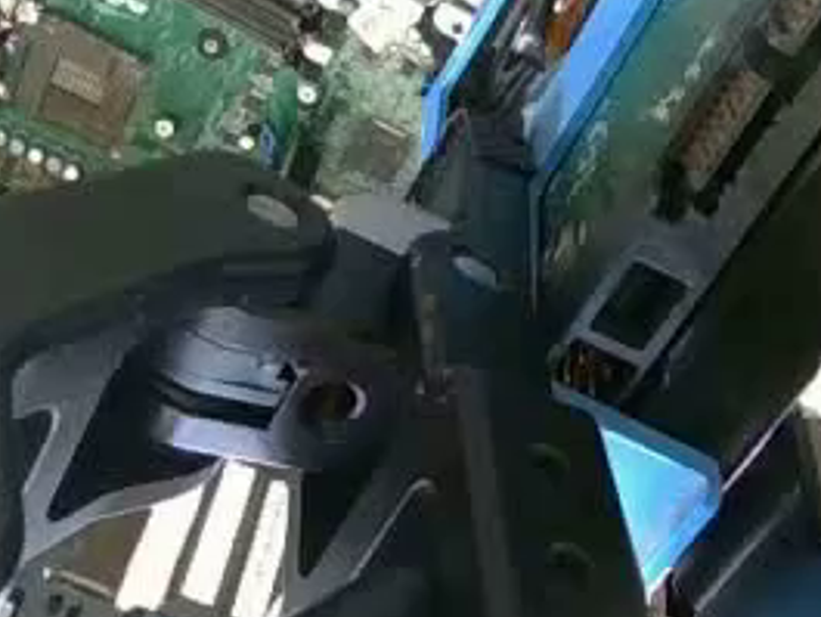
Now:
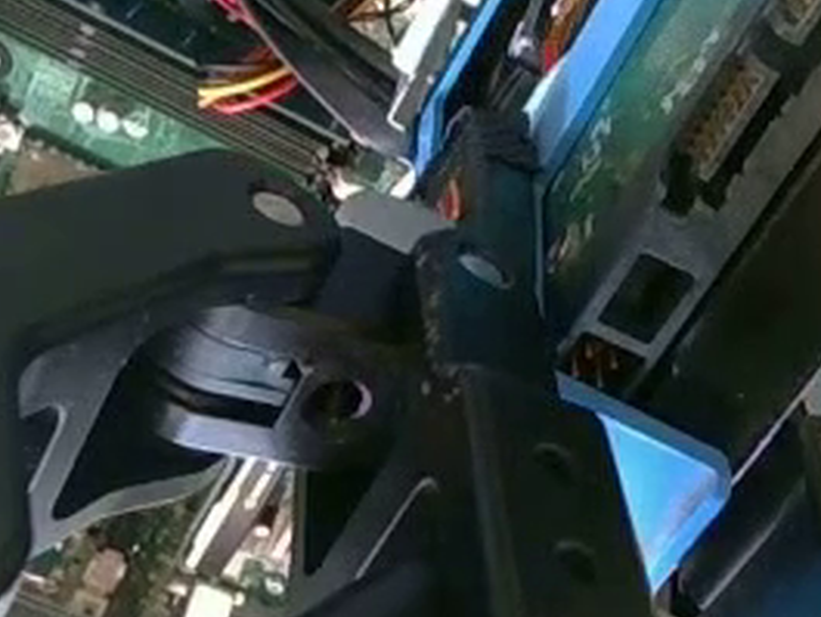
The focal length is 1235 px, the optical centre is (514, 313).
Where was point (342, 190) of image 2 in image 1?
[312, 50]
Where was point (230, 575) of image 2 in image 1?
hidden
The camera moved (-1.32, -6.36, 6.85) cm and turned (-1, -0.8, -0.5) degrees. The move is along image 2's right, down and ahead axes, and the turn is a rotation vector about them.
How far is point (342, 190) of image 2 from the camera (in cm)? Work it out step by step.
Match in image 1: (312, 50)
Lens distortion: small
With the camera's turn undone = (312, 50) rotated by (1, 0.8, 0.5) degrees = (331, 26)
Parallax in y = 26 − 190 = -164 px
Pixels from centre = 26 − 313 = -287 px
Depth = (focal length × move down − pixels from centre × move ahead) ÷ parallax = (1235 × (-6.36) − (-287) × 6.85) ÷ (-164) = (-7854.6 − (-1965.95)) ÷ (-164) = -5888.65 ÷ (-164) = 35.9 cm
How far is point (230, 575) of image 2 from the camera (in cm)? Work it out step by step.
Match in image 1: hidden, so can't triangulate
Depth ≈ 47.5 cm
